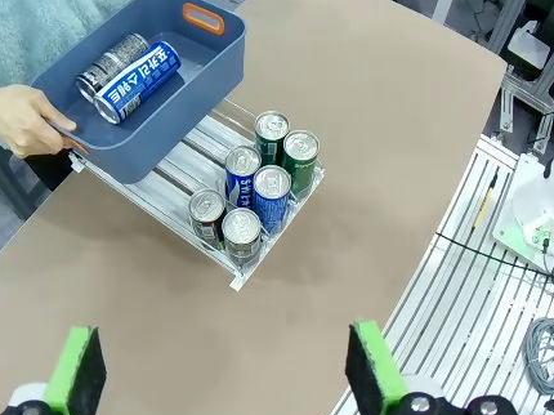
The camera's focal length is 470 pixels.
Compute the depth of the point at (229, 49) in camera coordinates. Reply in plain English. 0.586m, roughly.
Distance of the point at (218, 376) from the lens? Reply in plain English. About 0.650m from the camera.
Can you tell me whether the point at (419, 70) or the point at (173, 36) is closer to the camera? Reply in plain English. Looks like the point at (173, 36).
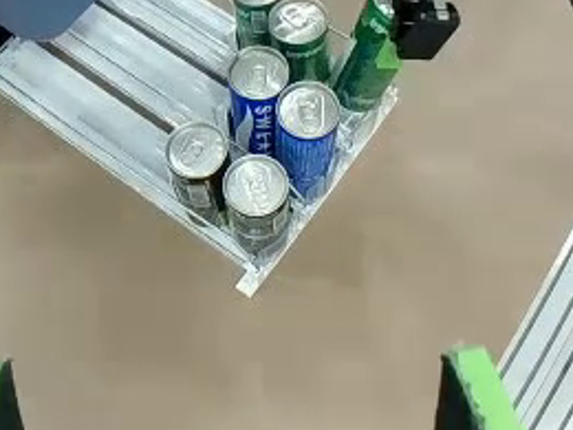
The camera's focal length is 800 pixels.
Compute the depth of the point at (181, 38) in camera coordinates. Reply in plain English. 0.807m, roughly.
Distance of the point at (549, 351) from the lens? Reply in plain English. About 0.834m from the camera.
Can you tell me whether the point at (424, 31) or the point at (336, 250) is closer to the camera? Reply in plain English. Looks like the point at (424, 31).
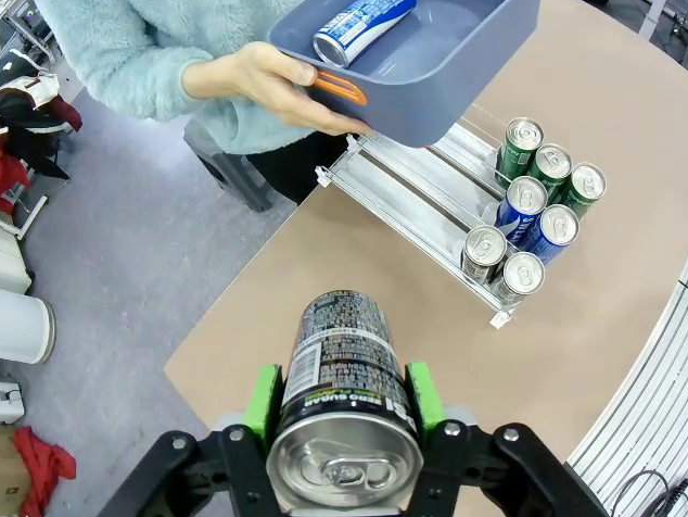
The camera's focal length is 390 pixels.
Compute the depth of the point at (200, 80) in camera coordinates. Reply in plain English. 0.388m, roughly.
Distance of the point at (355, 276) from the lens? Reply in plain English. About 0.603m from the camera.
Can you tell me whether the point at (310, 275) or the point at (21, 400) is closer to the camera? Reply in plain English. Looks like the point at (310, 275).
